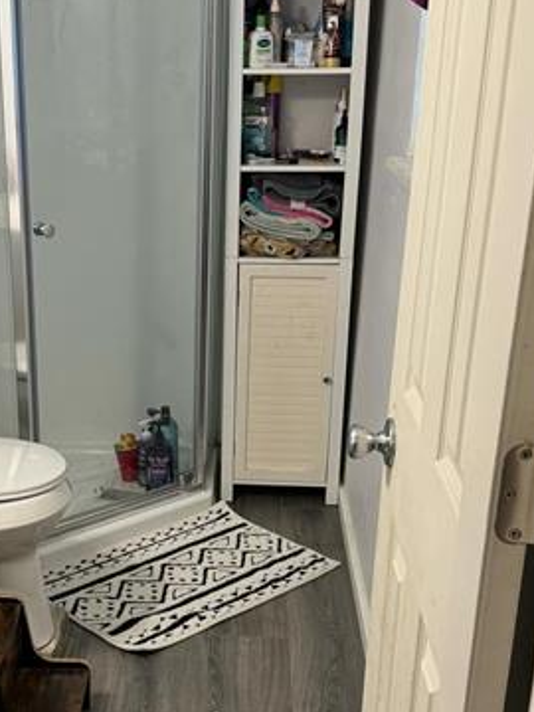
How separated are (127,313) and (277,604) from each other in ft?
3.64

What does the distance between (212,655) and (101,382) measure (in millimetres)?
1150

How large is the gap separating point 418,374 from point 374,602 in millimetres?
420

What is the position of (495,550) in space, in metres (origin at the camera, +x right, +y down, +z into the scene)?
(0.20, 0.17, 0.94)

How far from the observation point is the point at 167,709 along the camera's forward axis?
2.39 meters

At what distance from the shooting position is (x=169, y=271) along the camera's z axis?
3450mm

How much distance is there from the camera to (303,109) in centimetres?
368

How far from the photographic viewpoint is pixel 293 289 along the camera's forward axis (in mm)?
3416

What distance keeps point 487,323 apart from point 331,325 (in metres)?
2.45

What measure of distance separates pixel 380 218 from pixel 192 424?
3.01ft

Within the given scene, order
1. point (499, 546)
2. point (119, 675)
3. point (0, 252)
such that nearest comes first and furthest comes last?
point (499, 546)
point (119, 675)
point (0, 252)

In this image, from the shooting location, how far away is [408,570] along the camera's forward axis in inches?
52.8

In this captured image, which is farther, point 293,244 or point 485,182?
point 293,244

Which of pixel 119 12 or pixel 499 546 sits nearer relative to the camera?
pixel 499 546

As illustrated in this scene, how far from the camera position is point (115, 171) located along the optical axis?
11.0 ft

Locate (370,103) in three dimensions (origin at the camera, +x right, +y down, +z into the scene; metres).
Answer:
(0.31, -0.75, 3.39)

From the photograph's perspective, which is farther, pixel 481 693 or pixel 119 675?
pixel 119 675

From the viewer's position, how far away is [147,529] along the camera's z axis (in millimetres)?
3298

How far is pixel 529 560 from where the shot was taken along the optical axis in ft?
3.37

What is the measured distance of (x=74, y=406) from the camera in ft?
11.2

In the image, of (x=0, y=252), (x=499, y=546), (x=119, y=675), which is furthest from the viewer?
(x=0, y=252)

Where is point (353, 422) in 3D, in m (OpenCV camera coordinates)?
(0.27, 0.22, 3.48)

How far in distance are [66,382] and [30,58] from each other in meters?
0.97
